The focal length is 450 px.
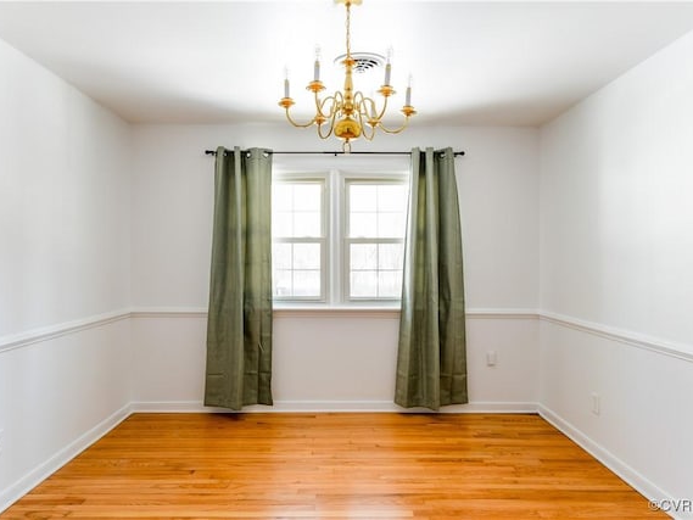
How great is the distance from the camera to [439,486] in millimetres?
2628

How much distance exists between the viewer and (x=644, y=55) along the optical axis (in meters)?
2.54

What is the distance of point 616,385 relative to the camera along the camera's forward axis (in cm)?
286

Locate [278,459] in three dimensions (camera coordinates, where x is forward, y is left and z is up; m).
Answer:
(2.94, 0.44, -1.30)

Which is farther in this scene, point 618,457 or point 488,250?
point 488,250

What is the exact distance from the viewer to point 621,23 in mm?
2191

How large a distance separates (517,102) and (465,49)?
101 centimetres

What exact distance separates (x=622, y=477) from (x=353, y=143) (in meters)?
2.99

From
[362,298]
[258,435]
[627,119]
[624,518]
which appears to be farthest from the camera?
[362,298]

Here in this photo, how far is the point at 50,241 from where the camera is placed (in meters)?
2.72

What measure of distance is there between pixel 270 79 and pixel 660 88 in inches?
87.0

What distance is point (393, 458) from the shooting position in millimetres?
2984

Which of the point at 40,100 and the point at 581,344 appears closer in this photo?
the point at 40,100

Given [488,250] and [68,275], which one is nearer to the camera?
[68,275]

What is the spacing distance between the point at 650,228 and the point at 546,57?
43.9 inches

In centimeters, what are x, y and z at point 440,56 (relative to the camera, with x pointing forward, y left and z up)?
(254, -52, 113)

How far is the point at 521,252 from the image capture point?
12.8ft

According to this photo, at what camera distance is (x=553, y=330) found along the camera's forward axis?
3663mm

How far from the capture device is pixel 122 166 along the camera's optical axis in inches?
143

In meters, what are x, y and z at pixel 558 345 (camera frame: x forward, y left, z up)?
(3.59, -1.65, -0.66)

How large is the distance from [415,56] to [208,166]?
201 centimetres

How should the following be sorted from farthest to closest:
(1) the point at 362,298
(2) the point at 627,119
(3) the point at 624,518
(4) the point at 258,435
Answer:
(1) the point at 362,298 → (4) the point at 258,435 → (2) the point at 627,119 → (3) the point at 624,518

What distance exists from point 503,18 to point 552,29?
284 mm
